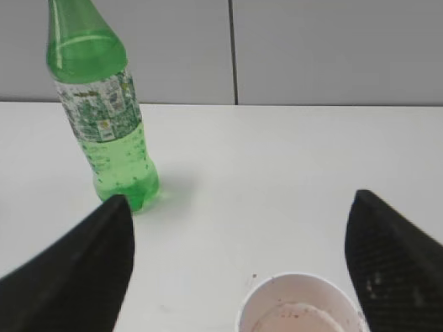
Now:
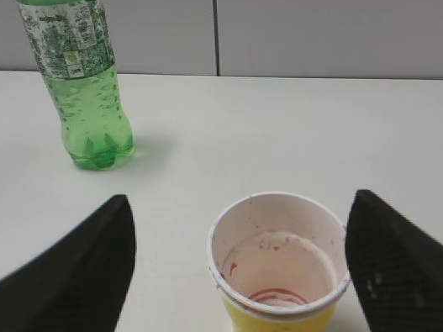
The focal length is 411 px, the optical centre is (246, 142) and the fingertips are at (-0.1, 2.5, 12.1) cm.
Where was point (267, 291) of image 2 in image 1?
out of view
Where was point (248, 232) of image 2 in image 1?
[271, 305]
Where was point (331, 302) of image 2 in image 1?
out of view
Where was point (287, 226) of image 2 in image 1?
[306, 299]
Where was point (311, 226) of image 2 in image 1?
[328, 301]
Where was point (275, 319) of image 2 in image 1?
out of view
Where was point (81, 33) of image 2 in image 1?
[112, 103]
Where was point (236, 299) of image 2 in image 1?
out of view
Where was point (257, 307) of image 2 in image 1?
out of view
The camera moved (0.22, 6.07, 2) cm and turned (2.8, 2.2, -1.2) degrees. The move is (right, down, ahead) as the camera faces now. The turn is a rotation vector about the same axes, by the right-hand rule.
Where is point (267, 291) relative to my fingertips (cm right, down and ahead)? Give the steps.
In image 1: out of view, so can't triangulate
Depth ~ 24.0 cm
Right of the camera = (x - centre x) * depth / focal length = (267 - 246) * 24.0 / 411 = 1.2 cm
Down from the camera = (y - centre y) * depth / focal length = (291 - 142) * 24.0 / 411 = 8.7 cm
Offset = (right, down, depth) - fingertips = (1.2, 8.7, 24.0) - (-0.1, 2.5, 12.1) = (1.3, 6.2, 11.9) cm
Between the fingers? no
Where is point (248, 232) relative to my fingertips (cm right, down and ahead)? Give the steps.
In image 1: (271, 305)
Lens distortion: small
With the camera's turn undone = (271, 305) rotated by (-2.8, -2.2, 1.2) degrees = (252, 329)
Parallax in y = 329 - 232 = 97 px
Pixels from centre = 329 - 142 = 187 px
Depth = (focal length * move down - pixels from centre * move ahead) / parallax = (411 * 6.07 - 187 * 2) / 97 = (2494.77 - 374) / 97 = 2120.77 / 97 = 21.9 cm
Right of the camera = (x - centre x) * depth / focal length = (248 - 246) * 21.9 / 411 = 0.1 cm
Down from the camera = (y - centre y) * depth / focal length = (232 - 142) * 21.9 / 411 = 4.8 cm
Offset = (right, down, depth) - fingertips = (0.1, 4.8, 21.9) - (-0.1, 2.5, 12.1) = (0.2, 2.3, 9.8) cm
Between the fingers? no
